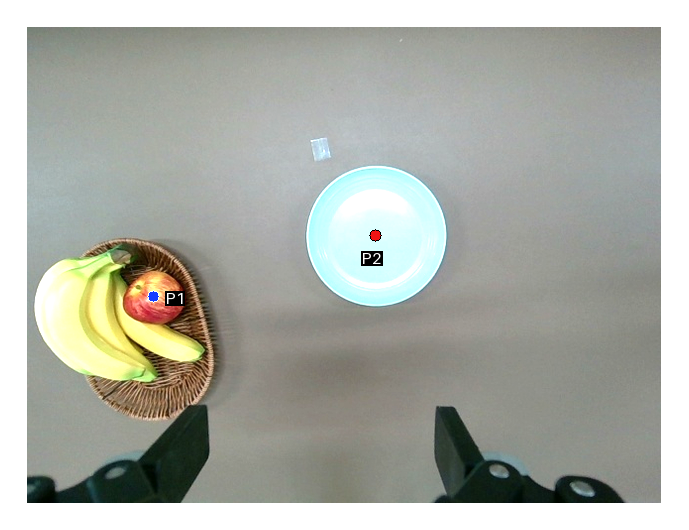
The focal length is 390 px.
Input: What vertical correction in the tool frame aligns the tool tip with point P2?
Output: 7.6 centimeters up
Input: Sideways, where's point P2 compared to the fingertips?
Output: 5.1 centimeters to the right
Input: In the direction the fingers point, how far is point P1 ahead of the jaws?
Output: 36.3 centimeters
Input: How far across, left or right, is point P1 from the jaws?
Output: 25.8 centimeters to the left
